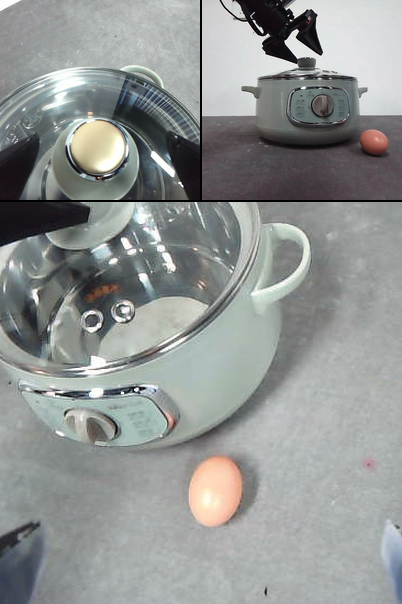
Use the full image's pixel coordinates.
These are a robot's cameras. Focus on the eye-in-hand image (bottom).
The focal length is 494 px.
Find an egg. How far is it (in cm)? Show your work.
Pixel: (216, 490)
Endpoints: (216, 456), (216, 526)
Apparent size = 526 - 456 = 70 px
Actual size ≈ 5.6 cm
Distance from the camera = focal length · actual size / apparent size = 494 · 5.6 / 70 = 39.5 cm
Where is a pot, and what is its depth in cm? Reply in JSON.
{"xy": [216, 377], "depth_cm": 37.6}
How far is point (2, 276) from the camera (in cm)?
41.4
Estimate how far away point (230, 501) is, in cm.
38.4
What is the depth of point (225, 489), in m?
0.38
